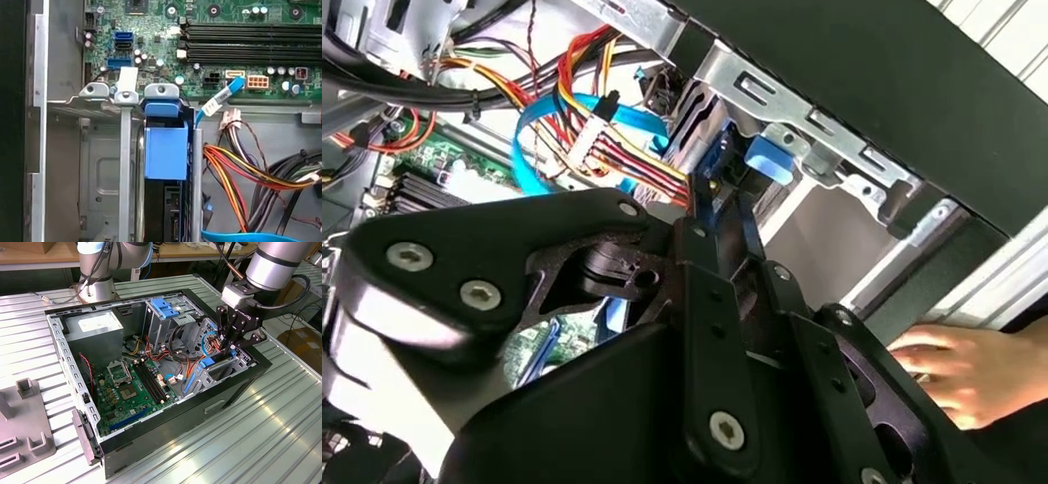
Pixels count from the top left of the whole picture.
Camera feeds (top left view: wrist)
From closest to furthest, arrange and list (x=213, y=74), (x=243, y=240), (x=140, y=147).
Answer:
(x=140, y=147)
(x=243, y=240)
(x=213, y=74)

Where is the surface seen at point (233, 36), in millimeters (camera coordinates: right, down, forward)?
(65, -76, 301)

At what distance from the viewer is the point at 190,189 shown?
0.572ft

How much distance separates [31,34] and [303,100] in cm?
24.7

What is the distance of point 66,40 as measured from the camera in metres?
0.268

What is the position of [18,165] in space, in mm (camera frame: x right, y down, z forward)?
(-67, 21, 150)

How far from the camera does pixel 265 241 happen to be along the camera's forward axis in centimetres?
19.6

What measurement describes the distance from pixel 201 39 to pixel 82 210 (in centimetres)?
19.8

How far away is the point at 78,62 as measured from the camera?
30.2 centimetres

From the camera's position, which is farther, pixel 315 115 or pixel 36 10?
pixel 315 115

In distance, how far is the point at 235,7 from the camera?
12.14 inches

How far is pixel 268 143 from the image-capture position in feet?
1.026

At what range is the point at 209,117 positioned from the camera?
1.029 feet

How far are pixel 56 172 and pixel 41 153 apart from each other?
3.57 inches

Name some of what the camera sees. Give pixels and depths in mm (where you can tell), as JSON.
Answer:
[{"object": "green motherboard", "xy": [223, 11], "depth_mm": 308}, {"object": "blue ribbon cable", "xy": [262, 239]}]

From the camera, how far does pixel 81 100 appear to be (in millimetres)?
175

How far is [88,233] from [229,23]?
239mm

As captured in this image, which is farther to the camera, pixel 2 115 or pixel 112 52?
pixel 112 52
